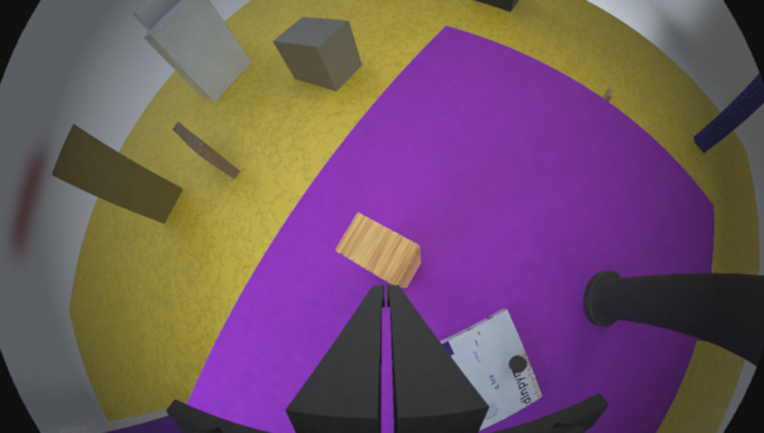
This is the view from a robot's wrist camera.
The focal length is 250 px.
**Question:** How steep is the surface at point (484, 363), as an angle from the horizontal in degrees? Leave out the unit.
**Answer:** 0

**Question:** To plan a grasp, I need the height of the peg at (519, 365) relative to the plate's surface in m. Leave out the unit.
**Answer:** 0.014

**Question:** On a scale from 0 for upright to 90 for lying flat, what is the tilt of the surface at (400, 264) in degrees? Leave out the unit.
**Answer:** 90

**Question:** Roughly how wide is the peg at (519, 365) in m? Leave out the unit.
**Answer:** 0.022

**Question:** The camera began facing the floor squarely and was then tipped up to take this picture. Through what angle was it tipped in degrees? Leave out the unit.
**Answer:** 19

